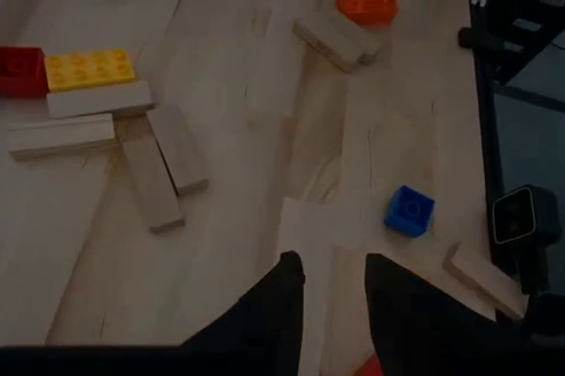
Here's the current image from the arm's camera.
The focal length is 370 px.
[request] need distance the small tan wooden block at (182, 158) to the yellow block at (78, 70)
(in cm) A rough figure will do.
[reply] 11cm.
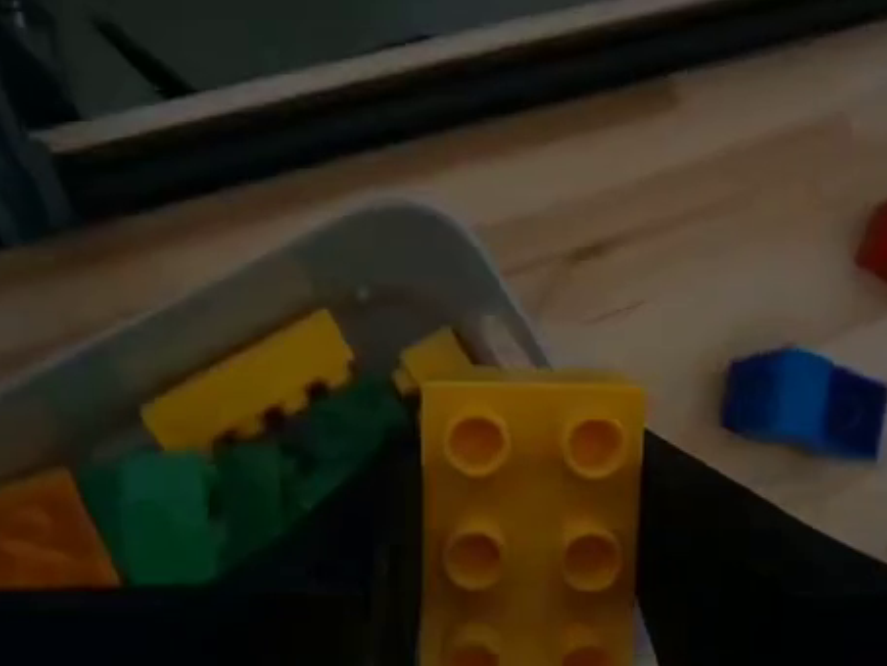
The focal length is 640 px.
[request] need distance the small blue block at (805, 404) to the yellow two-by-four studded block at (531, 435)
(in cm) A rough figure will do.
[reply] 18cm.
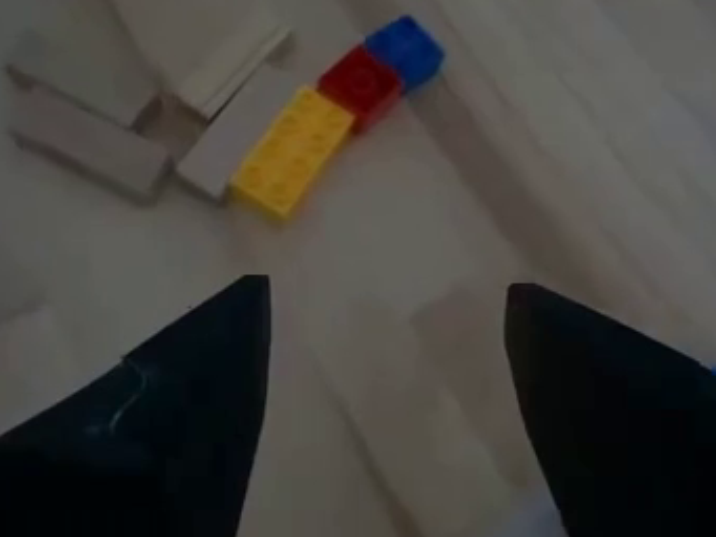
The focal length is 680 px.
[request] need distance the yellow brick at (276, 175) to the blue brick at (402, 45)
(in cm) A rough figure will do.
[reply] 10cm.
